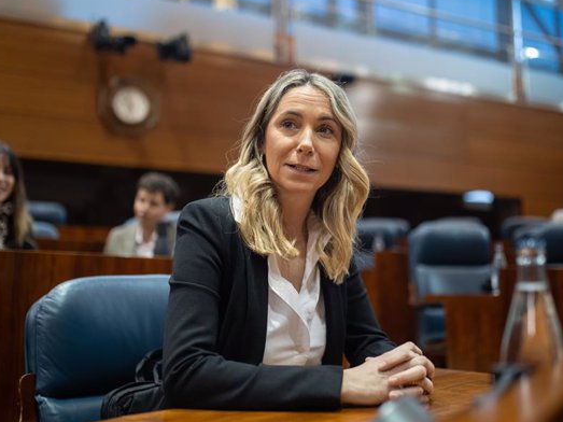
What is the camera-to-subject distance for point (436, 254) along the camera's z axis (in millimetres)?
4281

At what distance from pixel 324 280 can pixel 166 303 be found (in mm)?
392

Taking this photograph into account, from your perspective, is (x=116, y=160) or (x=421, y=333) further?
(x=116, y=160)

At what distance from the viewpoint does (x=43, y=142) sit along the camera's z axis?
5.97m

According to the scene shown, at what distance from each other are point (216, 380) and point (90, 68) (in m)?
5.45

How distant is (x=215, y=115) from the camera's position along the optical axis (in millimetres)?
6763

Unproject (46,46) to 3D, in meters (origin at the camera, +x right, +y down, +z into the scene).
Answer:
(-2.00, -1.40, 6.01)

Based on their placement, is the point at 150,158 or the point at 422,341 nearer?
the point at 422,341

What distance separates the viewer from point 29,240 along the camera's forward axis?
321cm

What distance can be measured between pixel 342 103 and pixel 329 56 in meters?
5.84

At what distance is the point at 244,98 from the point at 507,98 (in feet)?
11.2

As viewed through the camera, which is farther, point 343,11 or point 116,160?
point 343,11

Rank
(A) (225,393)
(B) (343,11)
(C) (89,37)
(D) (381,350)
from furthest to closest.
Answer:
1. (B) (343,11)
2. (C) (89,37)
3. (D) (381,350)
4. (A) (225,393)

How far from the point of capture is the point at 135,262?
2680mm

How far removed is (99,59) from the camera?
620 centimetres

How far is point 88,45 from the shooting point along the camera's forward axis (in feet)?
20.2

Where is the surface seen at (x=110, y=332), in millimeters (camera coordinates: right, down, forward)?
(-377, 267, 1559)

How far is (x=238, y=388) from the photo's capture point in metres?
1.18

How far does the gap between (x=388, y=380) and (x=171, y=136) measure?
218 inches

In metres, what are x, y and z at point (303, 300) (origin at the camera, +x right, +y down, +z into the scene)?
(0.05, 0.19, 1.48)

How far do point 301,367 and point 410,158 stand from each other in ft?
22.2

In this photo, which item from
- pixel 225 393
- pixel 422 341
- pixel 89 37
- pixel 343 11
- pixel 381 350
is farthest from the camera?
pixel 343 11

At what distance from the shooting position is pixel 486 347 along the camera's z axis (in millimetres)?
3057
